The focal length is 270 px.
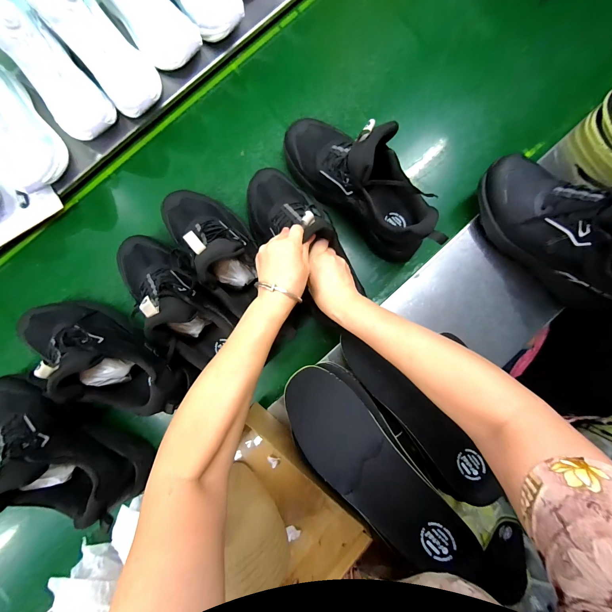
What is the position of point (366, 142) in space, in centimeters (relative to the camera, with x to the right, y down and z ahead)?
(8.1, -22.1, 36.9)

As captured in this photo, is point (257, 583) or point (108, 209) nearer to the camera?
point (257, 583)

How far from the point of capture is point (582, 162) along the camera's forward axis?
1.798 feet

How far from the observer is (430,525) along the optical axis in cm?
32.0

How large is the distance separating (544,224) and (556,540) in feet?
1.45

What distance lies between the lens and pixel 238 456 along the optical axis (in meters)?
0.49

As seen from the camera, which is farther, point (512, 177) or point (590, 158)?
point (590, 158)

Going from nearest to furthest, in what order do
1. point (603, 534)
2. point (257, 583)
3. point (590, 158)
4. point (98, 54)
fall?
point (603, 534)
point (257, 583)
point (98, 54)
point (590, 158)

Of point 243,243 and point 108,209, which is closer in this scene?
point 243,243

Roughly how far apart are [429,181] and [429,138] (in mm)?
93

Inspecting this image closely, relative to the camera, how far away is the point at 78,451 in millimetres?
431

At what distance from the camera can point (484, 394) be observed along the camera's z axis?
0.26 meters

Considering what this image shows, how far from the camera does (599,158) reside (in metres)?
0.53

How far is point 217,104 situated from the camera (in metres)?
0.56

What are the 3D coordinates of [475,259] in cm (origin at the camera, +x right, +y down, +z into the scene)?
(31.5, -8.7, 50.7)

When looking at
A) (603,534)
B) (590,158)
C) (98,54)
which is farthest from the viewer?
(590,158)

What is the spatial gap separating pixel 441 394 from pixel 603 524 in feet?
0.44

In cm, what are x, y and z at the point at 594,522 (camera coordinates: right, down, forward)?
(17.8, 13.4, 16.9)

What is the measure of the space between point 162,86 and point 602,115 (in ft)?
2.67

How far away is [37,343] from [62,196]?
0.903 feet

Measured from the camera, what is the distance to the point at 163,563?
0.19m

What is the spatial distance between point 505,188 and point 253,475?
649mm

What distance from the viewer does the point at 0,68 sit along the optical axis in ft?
1.52
